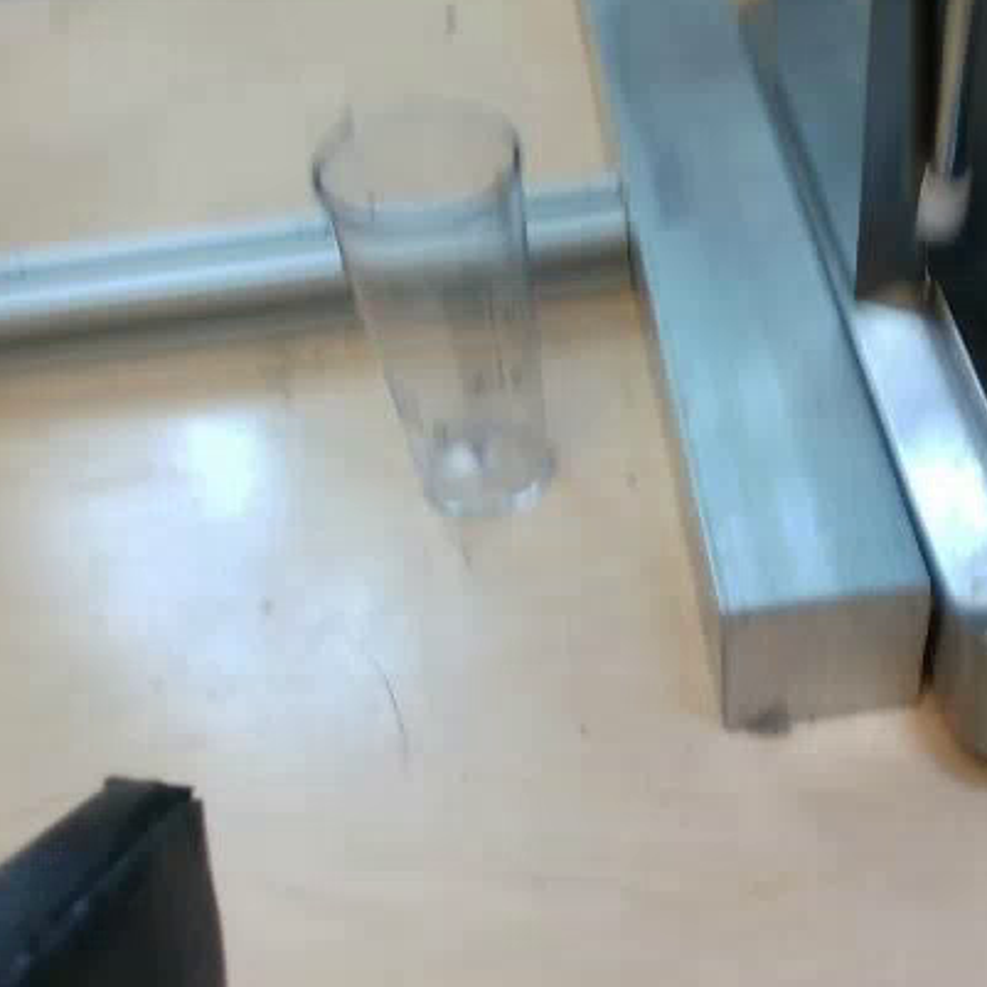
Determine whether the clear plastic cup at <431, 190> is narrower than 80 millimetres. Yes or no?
Yes.

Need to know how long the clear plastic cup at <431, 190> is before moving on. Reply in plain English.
130 millimetres.

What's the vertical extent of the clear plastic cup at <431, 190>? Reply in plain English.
Its top is 131 millimetres up.

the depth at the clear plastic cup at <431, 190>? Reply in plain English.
I'd estimate 441 millimetres.

